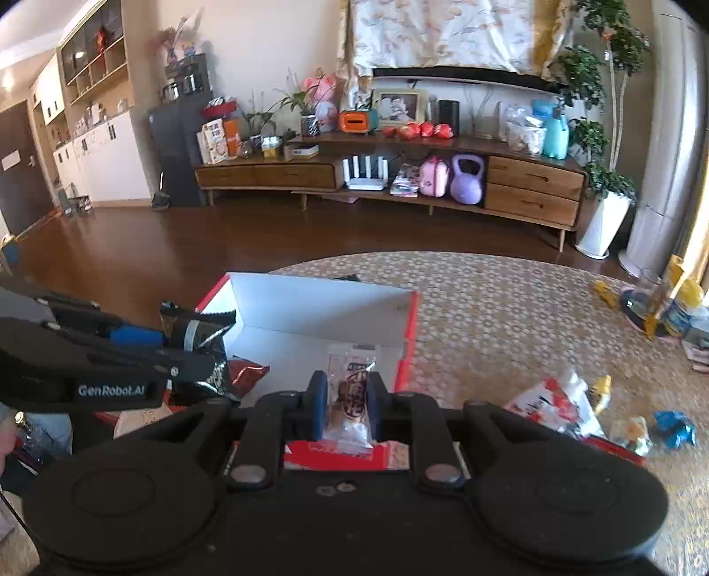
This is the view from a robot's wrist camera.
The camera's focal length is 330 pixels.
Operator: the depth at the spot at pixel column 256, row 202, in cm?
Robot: Depth: 228.9 cm.
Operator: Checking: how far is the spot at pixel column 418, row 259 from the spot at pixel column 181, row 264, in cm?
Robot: I get 157.2 cm.
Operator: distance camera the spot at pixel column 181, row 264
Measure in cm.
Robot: I'd estimate 175.0 cm.
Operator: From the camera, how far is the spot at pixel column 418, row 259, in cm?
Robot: 64.9 cm from the camera.
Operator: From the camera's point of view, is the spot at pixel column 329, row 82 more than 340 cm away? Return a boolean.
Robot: false
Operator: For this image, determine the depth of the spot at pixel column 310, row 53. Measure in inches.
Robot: 64.3 in.
